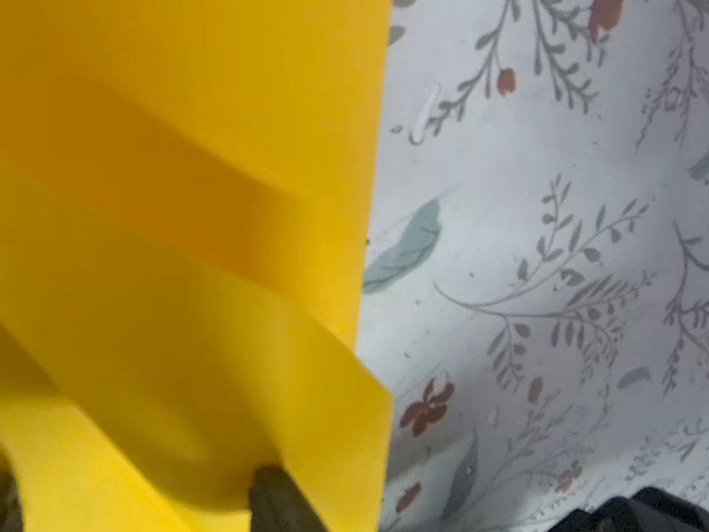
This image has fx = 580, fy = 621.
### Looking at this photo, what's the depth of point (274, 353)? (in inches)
I'd estimate 3.9in.

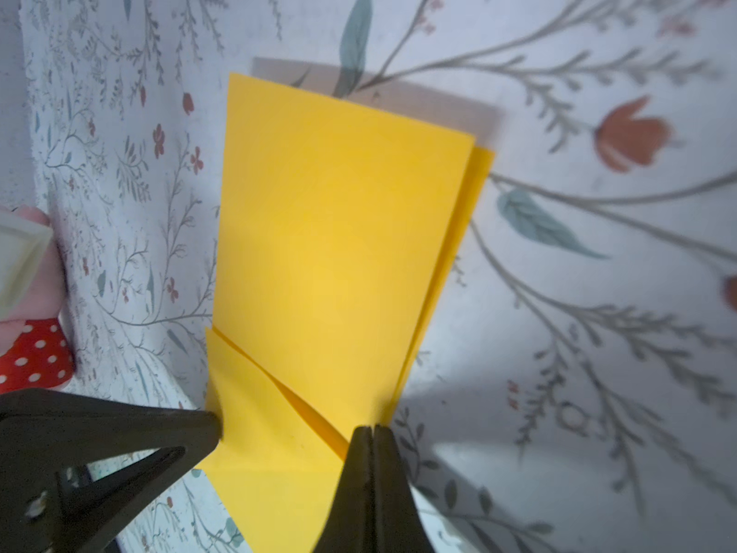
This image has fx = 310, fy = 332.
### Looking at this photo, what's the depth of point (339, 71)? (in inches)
I'd estimate 3.7in.

